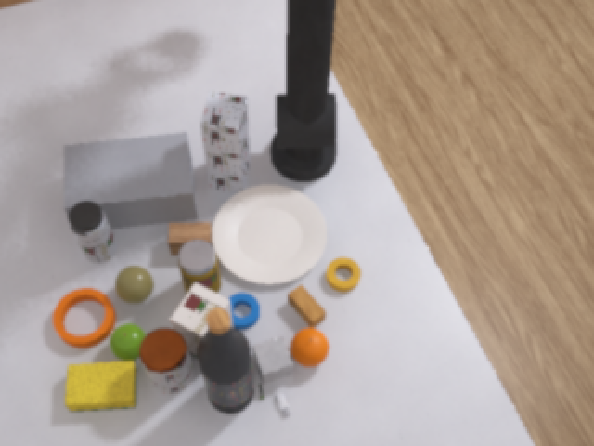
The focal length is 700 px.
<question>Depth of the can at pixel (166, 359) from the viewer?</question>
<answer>105cm</answer>
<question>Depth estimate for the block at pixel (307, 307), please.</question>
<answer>119cm</answer>
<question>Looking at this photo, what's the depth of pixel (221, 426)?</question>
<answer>111cm</answer>
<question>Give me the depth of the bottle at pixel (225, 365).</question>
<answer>95cm</answer>
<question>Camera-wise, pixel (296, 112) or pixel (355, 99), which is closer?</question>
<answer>pixel (296, 112)</answer>
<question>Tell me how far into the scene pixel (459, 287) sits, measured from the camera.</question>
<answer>228cm</answer>
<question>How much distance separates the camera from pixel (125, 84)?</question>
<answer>148cm</answer>
